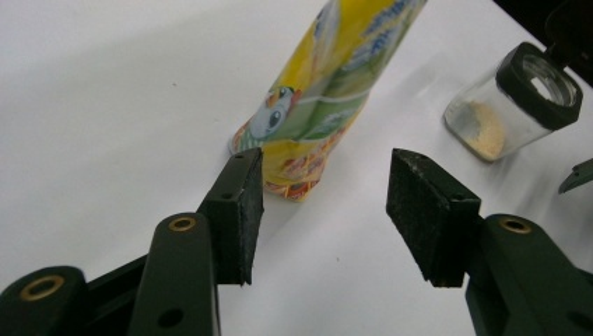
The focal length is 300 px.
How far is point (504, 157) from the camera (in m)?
0.333
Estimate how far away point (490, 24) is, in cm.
44.8
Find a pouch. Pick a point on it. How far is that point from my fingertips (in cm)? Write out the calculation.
Where the fingertips would meet: pixel (323, 173), depth ≈ 11.2 cm
Pouch: pixel (320, 98), depth ≈ 15.3 cm
Forward = object depth - fingertip depth = 15.3 - 11.2 = 4.1 cm
Right of the fingertips ≈ 0.2 cm
Down from the fingertips ≈ -3.7 cm
Distance = sqrt(forward^2 + right^2 + down^2) = sqrt(4.1^2 + 0.2^2 + (-3.7)^2) = 5.5 cm
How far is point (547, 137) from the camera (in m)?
0.377
